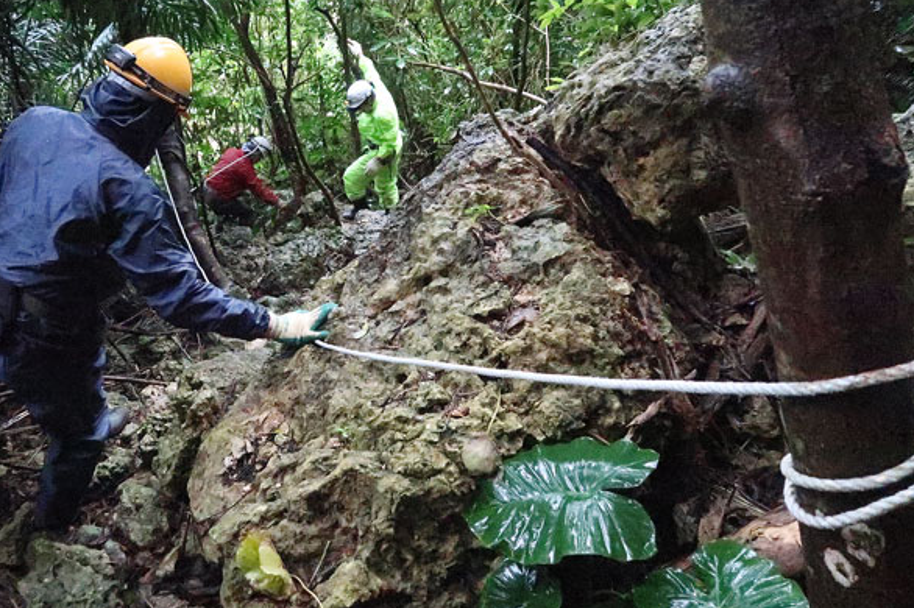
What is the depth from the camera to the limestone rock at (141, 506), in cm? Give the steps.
Edge pixels: (142, 473), (142, 550)
Physical size across the line of sight ≈ 29.6 cm
Size in the image = 550 − 473 = 77 px
Focal length ≈ 670 px
Depth = focal length × physical size / size in the image = 670 × 29.6 / 77 = 257.6 cm
